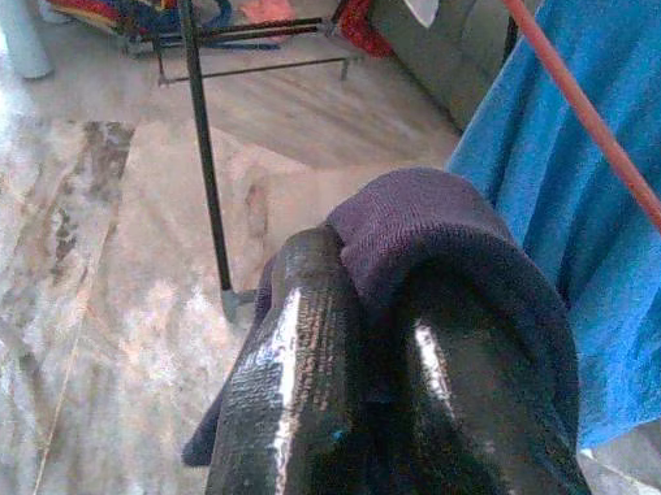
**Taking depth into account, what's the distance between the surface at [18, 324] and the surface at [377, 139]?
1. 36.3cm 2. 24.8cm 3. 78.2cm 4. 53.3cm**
3. 78.2cm

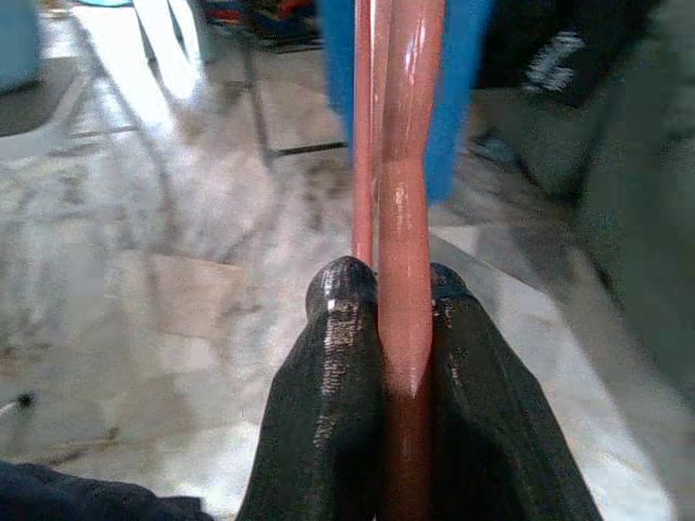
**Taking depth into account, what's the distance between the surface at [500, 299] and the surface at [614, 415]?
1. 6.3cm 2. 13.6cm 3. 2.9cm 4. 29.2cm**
4. 29.2cm

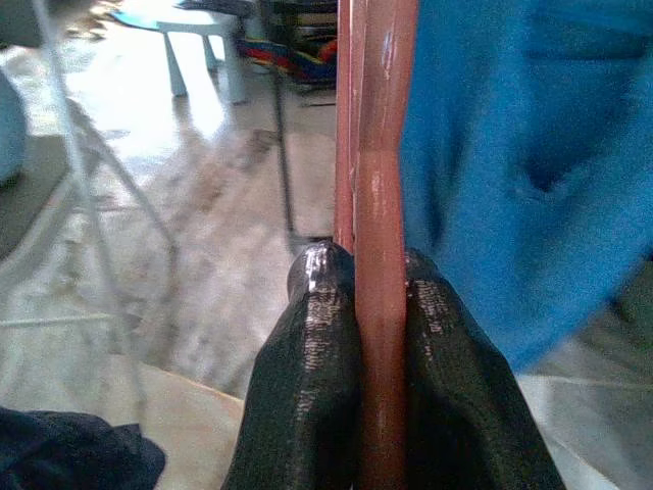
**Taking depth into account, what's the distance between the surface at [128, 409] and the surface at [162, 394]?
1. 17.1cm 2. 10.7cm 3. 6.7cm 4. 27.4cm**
3. 6.7cm

